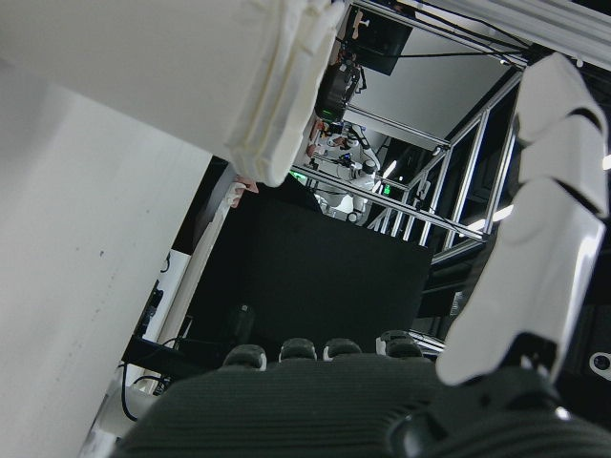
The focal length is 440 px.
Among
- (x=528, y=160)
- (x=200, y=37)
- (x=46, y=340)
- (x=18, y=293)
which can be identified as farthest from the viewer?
(x=46, y=340)

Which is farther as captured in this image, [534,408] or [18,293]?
[18,293]

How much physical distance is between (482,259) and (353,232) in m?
0.590

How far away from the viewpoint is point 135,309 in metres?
0.443

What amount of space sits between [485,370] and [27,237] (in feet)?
0.762

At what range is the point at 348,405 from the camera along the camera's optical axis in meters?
0.086

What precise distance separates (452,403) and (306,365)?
1.33 inches

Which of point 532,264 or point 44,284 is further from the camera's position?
point 44,284

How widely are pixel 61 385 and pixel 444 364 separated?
0.343m

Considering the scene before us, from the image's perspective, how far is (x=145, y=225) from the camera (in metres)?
0.390

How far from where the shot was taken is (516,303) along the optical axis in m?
0.077

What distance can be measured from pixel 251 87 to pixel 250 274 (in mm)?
560

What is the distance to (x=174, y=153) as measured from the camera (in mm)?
395

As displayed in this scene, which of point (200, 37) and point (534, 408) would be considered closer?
point (534, 408)

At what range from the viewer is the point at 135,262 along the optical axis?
39.6cm

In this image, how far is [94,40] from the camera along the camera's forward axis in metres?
0.148

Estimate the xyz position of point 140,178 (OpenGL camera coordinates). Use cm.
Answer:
(-12.9, 4.1, -34.4)

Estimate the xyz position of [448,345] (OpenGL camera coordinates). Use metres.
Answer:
(0.026, -0.021, -0.082)

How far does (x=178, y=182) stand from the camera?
1.421 ft

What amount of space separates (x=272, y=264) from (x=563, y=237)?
610 mm

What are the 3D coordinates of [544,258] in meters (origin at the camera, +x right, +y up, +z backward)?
(0.042, -0.005, -0.078)

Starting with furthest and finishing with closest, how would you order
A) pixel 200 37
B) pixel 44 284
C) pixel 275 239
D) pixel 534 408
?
pixel 275 239 > pixel 44 284 > pixel 200 37 > pixel 534 408

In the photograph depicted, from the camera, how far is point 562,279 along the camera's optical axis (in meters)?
0.076
